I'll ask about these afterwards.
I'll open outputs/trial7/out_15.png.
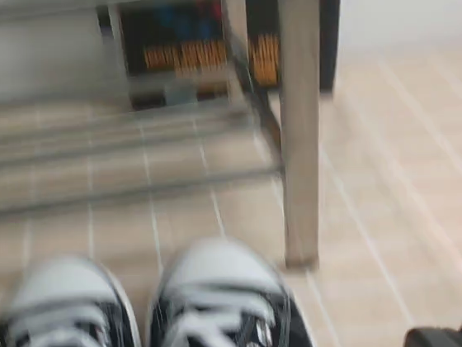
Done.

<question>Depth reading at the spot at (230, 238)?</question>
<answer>473mm</answer>
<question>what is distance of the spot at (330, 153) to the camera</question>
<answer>536mm</answer>
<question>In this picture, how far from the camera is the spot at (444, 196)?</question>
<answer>495mm</answer>
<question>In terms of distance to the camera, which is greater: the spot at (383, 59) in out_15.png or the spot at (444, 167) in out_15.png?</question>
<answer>The spot at (383, 59) in out_15.png</answer>
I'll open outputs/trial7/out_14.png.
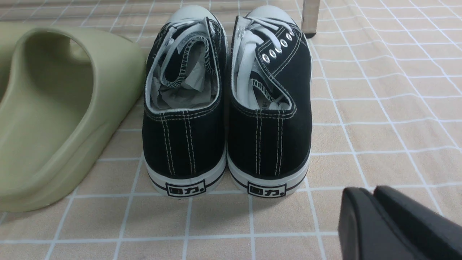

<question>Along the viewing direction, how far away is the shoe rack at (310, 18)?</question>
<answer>472mm</answer>
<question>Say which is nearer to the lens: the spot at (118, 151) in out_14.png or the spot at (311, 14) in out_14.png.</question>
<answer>The spot at (118, 151) in out_14.png</answer>
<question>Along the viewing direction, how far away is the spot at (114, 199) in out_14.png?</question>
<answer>273mm</answer>
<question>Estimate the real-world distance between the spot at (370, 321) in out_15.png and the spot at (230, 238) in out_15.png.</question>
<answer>103mm</answer>
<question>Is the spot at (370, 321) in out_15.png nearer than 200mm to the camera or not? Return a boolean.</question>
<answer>False</answer>
